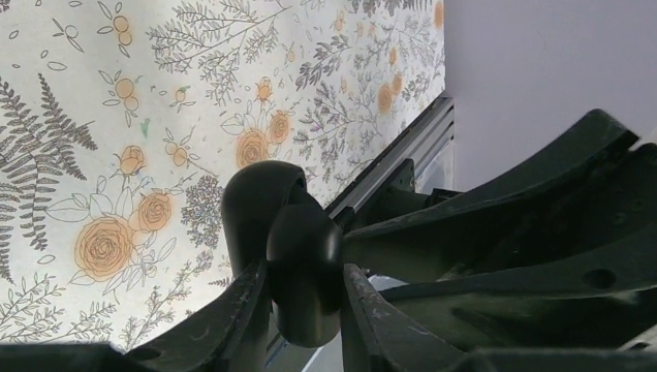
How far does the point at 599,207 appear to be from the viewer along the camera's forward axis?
0.177 metres

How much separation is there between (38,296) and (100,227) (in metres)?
0.051

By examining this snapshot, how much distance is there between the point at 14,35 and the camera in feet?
0.707

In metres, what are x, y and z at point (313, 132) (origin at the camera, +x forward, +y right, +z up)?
(0.454, -0.016, 0.053)

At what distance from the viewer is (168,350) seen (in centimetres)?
7.2

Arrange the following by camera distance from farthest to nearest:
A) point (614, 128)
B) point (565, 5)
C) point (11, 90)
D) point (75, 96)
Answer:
point (565, 5) > point (75, 96) > point (11, 90) > point (614, 128)

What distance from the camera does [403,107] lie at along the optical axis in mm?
637

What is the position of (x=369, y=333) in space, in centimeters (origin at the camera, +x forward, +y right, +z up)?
(8.5, 0.8, -2.9)

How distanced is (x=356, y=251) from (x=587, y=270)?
3.19 inches

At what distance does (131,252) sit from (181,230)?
0.138 ft

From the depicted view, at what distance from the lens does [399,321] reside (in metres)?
0.092

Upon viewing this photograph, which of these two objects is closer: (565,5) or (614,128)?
(614,128)

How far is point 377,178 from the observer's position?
0.585m

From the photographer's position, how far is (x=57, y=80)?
235 mm

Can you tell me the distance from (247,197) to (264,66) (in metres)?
0.264

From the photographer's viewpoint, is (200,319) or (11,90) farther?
(11,90)

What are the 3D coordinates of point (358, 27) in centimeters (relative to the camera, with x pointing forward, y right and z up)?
(50.4, 3.3, 17.4)

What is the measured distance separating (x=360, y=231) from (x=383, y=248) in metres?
0.012

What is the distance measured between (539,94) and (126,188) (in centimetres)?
67.7

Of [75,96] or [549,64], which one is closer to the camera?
[75,96]

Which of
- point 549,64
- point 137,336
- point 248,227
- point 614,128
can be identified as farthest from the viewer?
point 549,64

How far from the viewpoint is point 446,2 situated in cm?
74.0

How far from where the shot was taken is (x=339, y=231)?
0.132m
